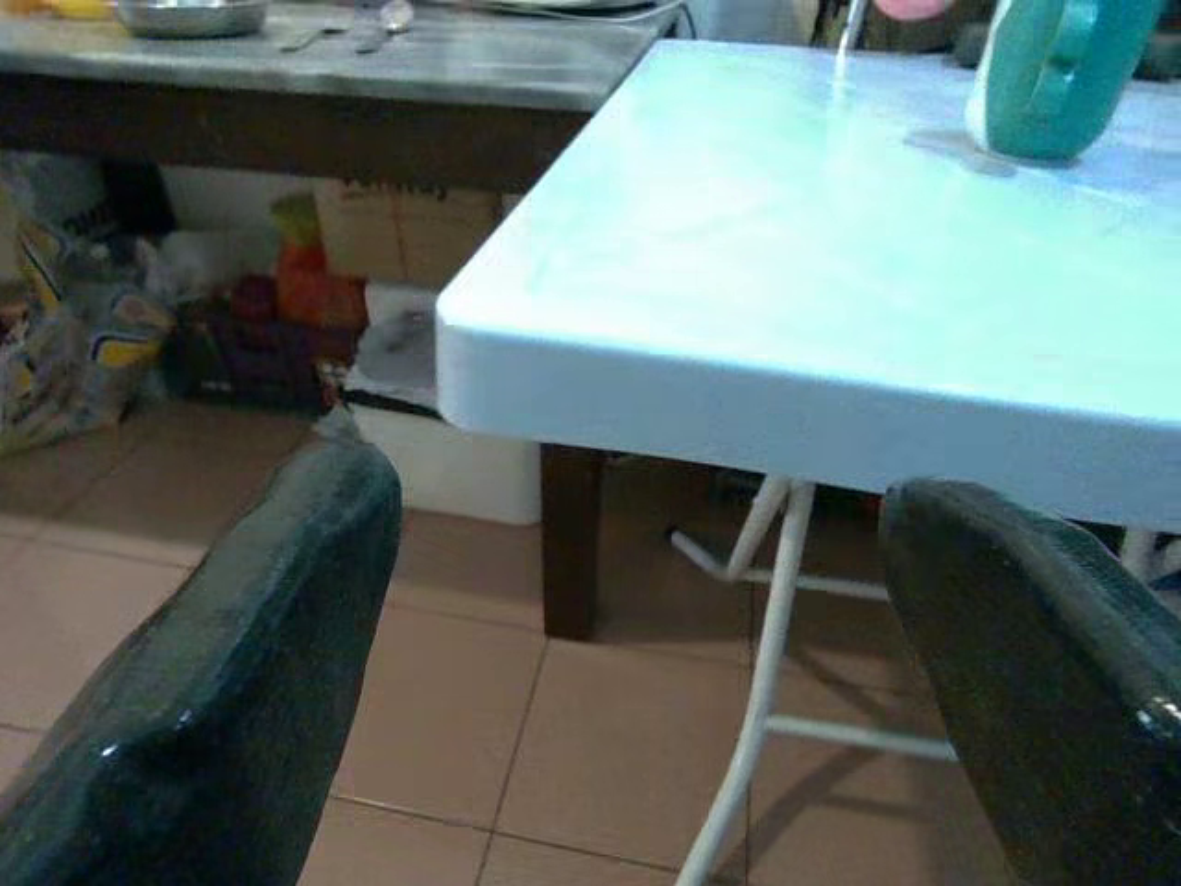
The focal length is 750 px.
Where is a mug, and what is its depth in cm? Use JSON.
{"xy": [1050, 74], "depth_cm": 40.6}
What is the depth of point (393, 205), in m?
1.19
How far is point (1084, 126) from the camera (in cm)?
41.9
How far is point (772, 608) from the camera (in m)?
0.77
